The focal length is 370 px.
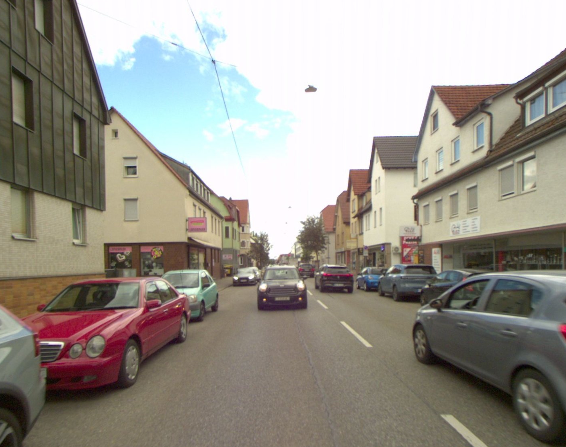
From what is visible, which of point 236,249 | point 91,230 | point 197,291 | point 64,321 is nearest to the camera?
point 64,321

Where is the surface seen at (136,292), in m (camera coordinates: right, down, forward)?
(-2.39, 1.14, 5.82)

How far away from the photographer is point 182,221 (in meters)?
24.8

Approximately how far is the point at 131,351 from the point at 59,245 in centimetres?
730

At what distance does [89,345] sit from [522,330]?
209 inches

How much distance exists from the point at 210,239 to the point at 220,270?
595 cm

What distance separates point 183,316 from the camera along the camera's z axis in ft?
24.3

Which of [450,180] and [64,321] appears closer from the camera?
[64,321]

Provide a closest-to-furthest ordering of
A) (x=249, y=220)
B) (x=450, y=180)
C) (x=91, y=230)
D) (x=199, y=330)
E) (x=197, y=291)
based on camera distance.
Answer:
(x=199, y=330), (x=197, y=291), (x=91, y=230), (x=450, y=180), (x=249, y=220)

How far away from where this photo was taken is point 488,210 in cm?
1673

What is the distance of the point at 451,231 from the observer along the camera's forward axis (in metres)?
20.3

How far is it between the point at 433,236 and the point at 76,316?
20861mm

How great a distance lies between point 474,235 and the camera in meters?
17.8

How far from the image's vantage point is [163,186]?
25024mm

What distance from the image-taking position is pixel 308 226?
54270 millimetres

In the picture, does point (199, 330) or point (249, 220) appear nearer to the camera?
point (199, 330)

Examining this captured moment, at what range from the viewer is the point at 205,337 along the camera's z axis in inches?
332

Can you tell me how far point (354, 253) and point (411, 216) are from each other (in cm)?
1636

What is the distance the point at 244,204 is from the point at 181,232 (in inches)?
2067

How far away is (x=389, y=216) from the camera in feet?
106

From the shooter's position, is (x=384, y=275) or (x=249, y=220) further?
(x=249, y=220)

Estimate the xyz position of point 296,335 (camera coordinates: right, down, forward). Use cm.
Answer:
(29, 261, 822)

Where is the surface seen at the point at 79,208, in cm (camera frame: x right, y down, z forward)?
(-669, -44, 1205)
